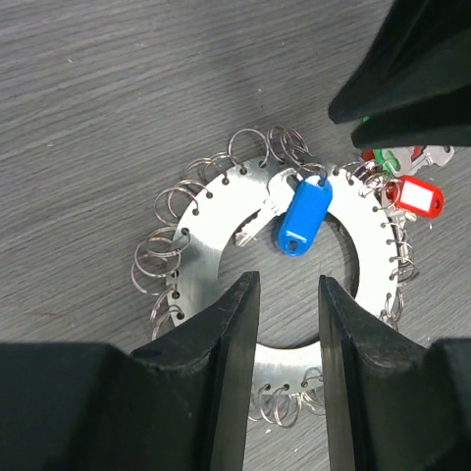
If I want to set a napkin beside the red-tagged key at (417,196) on the side away from the blue-tagged key at (306,213), which side of the red-tagged key at (417,196) is that in the image, right or left? Right
If the arm must grab whichever item is horizontally nearer the left edge of the image, which does it take, the blue-tagged key at (306,213) or the red-tagged key at (417,196)? The blue-tagged key
